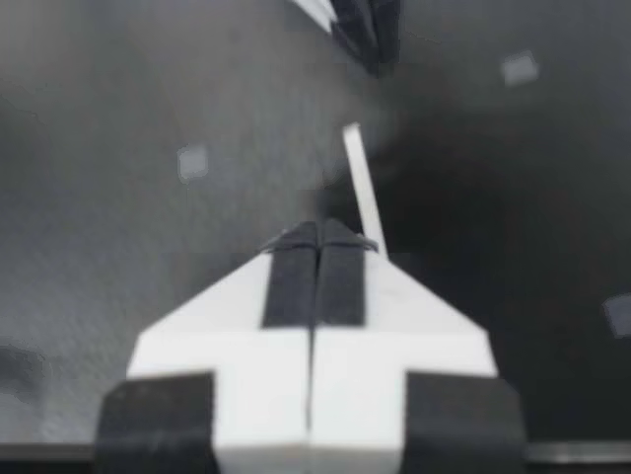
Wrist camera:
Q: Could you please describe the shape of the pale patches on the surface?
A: Roughly square
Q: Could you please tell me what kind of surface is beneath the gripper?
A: A dark, flat surface
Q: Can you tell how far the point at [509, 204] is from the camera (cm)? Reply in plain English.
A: 34.0 centimeters from the camera.
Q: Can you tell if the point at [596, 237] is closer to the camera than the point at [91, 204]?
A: yes
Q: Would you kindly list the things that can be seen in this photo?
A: A black and white gripper, part of another black and white object at the top, a thin pale strip, and a few pale patches on a flat surface.
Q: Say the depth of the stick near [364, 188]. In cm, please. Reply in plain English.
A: Somewhere near 36.9 centimeters.
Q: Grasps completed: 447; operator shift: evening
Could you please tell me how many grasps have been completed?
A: 447 grasps
